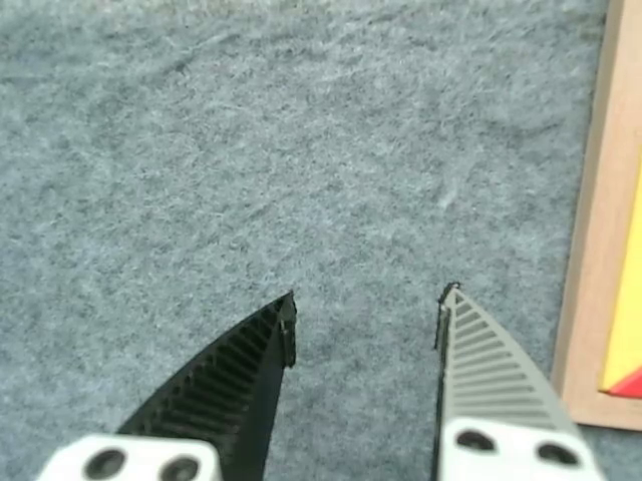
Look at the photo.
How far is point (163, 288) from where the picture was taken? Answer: 14.3 centimetres.
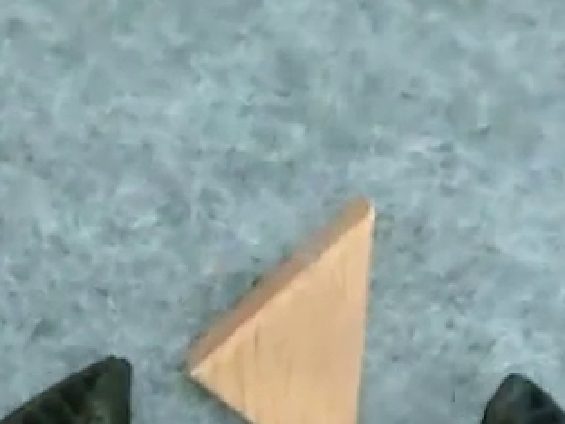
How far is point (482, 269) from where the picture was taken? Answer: 12.4 centimetres.
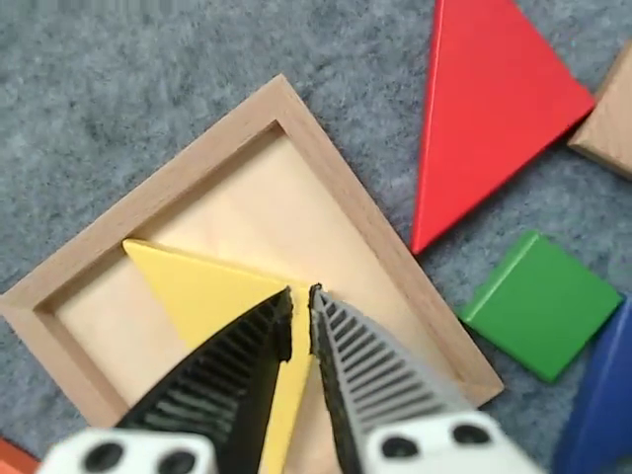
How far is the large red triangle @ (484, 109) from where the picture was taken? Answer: 13.2 centimetres.
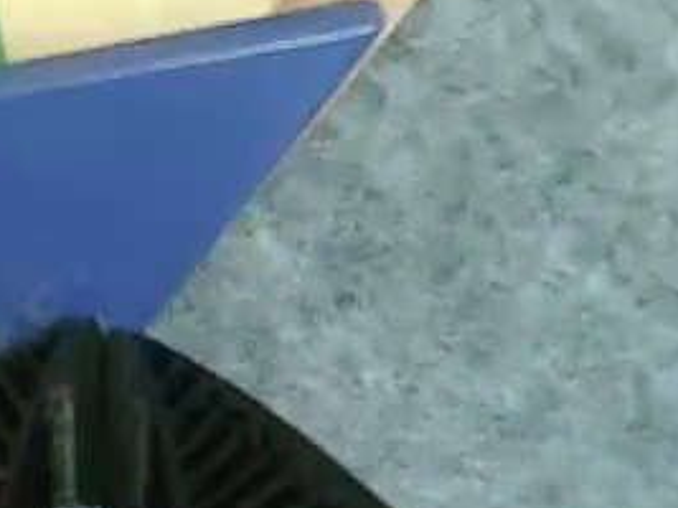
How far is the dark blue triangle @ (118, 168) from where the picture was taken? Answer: 11.4 centimetres.
